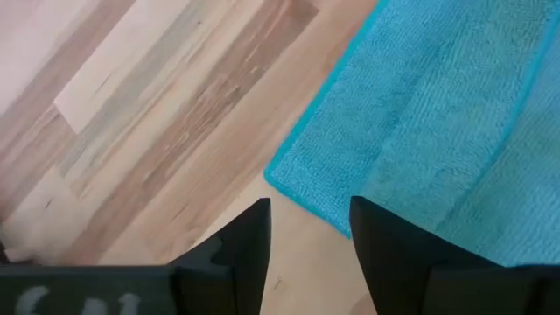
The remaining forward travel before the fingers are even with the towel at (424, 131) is 5.3 cm.
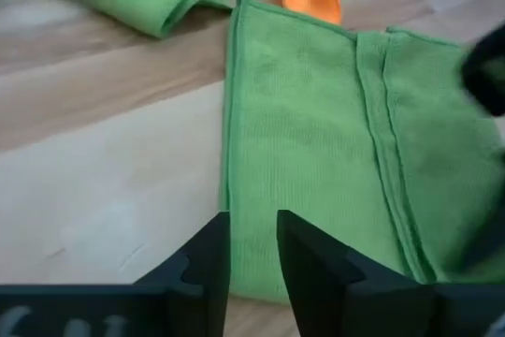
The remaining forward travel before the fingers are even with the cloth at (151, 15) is 9.8 cm.
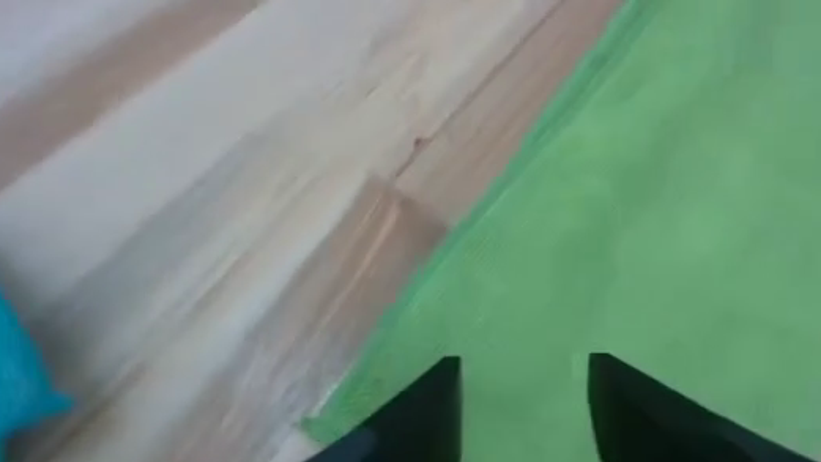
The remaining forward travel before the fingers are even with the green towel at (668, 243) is 10.0 cm.
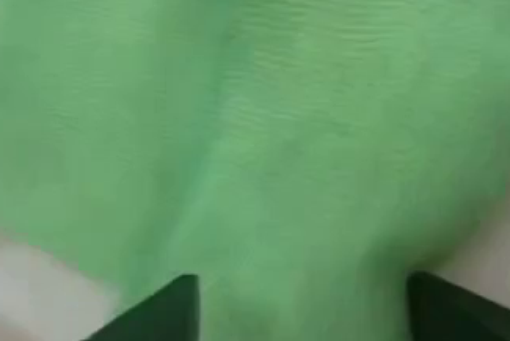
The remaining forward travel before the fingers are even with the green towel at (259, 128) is 3.7 cm.
